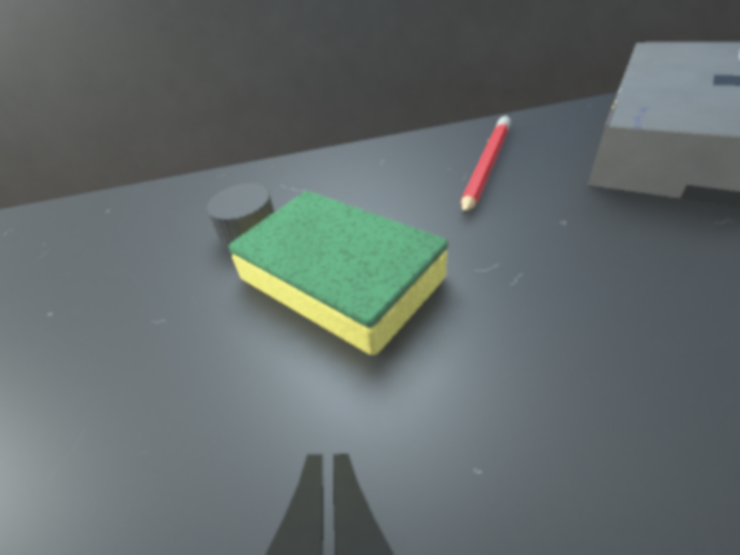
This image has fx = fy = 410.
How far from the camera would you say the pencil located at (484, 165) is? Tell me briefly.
The camera is 297 millimeters from the pencil located at (484, 165).
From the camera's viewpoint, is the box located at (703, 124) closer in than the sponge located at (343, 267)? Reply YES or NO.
NO
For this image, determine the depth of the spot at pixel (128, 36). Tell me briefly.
552 millimeters from the camera.
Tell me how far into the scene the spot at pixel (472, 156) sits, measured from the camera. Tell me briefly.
Approximately 328 millimeters.
